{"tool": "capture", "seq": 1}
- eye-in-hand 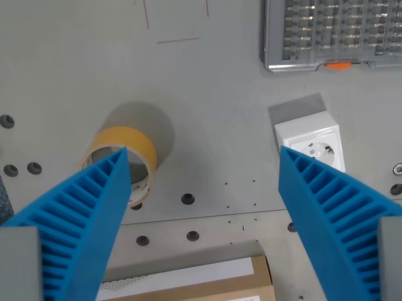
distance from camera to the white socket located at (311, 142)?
about 41.7 cm

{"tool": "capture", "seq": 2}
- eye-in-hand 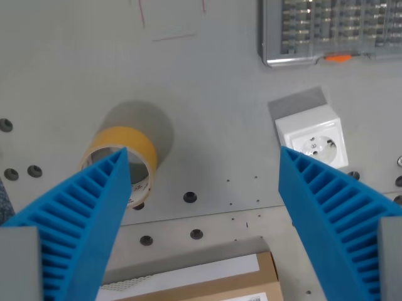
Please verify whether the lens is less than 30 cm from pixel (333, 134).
no

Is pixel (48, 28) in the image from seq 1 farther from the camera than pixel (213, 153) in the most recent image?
no

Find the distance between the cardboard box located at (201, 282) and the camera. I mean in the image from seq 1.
about 51.7 cm

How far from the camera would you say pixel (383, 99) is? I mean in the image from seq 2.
about 44.5 cm

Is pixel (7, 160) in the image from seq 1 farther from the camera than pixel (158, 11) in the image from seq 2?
yes

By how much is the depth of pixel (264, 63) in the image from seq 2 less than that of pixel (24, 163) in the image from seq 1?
6.5 cm

